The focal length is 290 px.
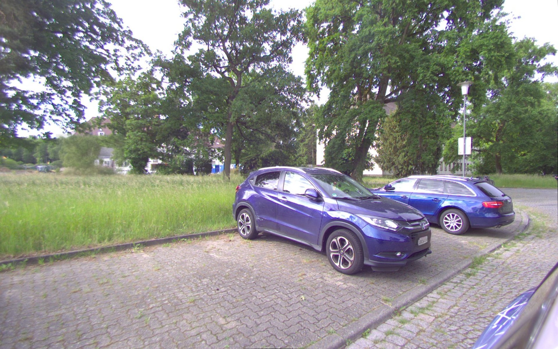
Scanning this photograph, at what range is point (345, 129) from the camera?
24.1 metres

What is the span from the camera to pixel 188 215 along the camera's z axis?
7.05 m

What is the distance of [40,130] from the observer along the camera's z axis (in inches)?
791

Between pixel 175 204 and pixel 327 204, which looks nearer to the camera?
pixel 327 204

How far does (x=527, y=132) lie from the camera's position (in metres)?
45.4

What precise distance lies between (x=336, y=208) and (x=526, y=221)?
7.95 m

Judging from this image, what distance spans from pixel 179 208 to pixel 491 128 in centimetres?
5368

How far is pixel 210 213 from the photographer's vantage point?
7.58 metres

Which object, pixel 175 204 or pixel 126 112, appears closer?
pixel 175 204

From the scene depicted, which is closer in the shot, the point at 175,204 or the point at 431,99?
the point at 175,204

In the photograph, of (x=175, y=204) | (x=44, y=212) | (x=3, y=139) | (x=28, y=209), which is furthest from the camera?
(x=3, y=139)

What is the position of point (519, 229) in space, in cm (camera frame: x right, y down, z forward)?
(674, 155, 796)

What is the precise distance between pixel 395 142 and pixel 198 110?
31.4 m

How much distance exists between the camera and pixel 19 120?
19221mm

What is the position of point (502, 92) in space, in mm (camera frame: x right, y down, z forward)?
(42799, -14170, 54270)

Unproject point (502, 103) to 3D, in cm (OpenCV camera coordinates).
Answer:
(3580, -1027, 4551)

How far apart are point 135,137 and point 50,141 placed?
59.9ft

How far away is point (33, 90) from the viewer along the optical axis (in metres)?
22.0

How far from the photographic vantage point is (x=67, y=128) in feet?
79.9

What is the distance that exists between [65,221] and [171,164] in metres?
39.2

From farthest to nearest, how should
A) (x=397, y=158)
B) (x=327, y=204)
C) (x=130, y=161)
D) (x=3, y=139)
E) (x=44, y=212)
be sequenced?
1. (x=130, y=161)
2. (x=397, y=158)
3. (x=3, y=139)
4. (x=44, y=212)
5. (x=327, y=204)

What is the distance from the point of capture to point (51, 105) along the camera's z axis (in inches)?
896

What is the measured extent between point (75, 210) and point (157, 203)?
169cm
